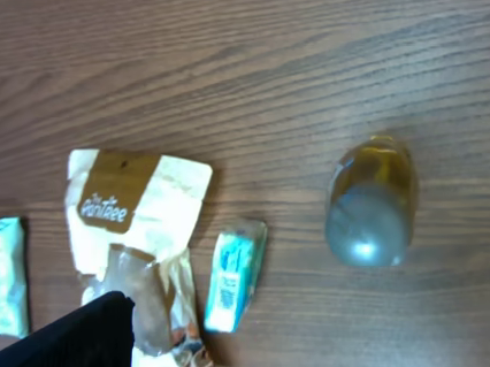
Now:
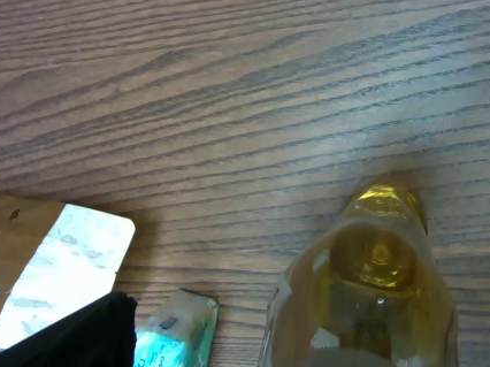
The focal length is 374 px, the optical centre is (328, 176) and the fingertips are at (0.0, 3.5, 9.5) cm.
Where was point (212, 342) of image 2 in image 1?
[264, 252]
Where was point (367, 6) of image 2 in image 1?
[371, 14]
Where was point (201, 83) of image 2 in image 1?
[253, 69]
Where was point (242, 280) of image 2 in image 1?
[283, 208]
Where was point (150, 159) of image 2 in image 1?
[215, 124]
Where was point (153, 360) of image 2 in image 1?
[234, 251]
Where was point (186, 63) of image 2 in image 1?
[241, 55]
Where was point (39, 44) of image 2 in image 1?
[131, 41]
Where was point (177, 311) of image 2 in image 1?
[243, 226]
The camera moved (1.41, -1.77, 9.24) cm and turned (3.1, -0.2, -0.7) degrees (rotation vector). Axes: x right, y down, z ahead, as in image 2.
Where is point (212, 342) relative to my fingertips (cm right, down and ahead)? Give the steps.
Same point in image 1: (264, 252)
Lens distortion: small
Without the rotation = (264, 252) rotated by (-3.1, 0.2, 0.7) degrees = (263, 272)
Disparity in y = 272 − 342 = -70 px
Pixels from centre = 272 − 176 = 96 px
Depth = (focal length × move down − pixels from centre × move ahead) ÷ disparity = (374 × (-1.77) − 96 × 9.24) ÷ (-70) = (-661.98 − 887.04) ÷ (-70) = -1549.02 ÷ (-70) = 22.1 cm
Right of the camera ≈ -7.0 cm
Down from the camera ≈ 9.9 cm
Offset = (right, down, depth) − fingertips = (-7.0, 9.9, 22.1) − (0.0, 3.5, 9.5) = (-7.0, 6.4, 12.6) cm
Would closing now pinch that exact spot? no
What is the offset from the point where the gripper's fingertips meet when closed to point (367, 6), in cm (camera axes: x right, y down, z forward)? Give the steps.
Same point in image 1: (371, 14)
Lens distortion: small
Without the rotation = (371, 14) rotated by (-3.1, 0.2, 0.7) degrees = (373, 38)
Disparity in y = 38 − 6 = 32 px
Pixels from centre = 38 − 176 = -138 px
Depth = (focal length × move down − pixels from centre × move ahead) ÷ disparity = (374 × (-1.77) − (-138) × 9.24) ÷ 32 = (-661.98 − (-1275.12)) ÷ 32 = 613.14 ÷ 32 = 19.2 cm
Right of the camera = (x − centre x) × depth ÷ focal length = (367 − 328) × 19.2 ÷ 374 = 2.0 cm
Down from the camera = (y − centre y) × depth ÷ focal length = (6 − 176) × 19.2 ÷ 374 = -8.7 cm
Offset = (right, down, depth) − fingertips = (2.0, -8.7, 19.2) − (0.0, 3.5, 9.5) = (2.0, -12.2, 9.7) cm
Would closing now pinch that exact spot? no
